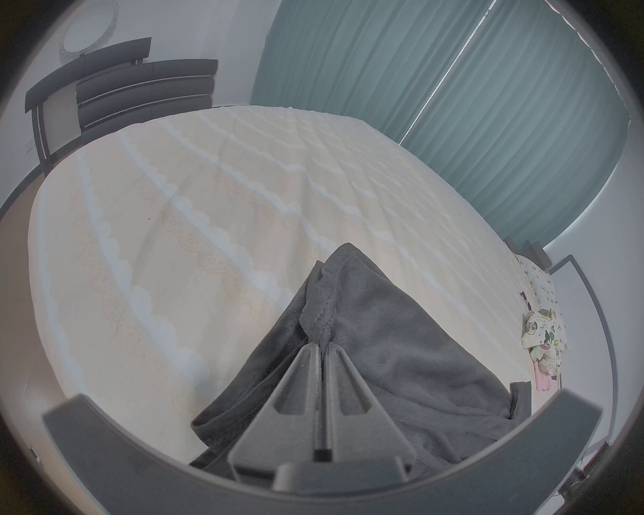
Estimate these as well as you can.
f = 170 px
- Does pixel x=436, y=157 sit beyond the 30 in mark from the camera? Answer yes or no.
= yes
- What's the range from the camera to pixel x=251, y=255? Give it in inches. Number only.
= 5.2
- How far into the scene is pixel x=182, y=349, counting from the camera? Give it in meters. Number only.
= 0.078
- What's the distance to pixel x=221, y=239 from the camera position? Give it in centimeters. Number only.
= 12.9
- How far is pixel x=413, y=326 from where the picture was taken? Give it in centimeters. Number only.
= 13.8
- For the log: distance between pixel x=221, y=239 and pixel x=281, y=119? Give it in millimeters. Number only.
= 411
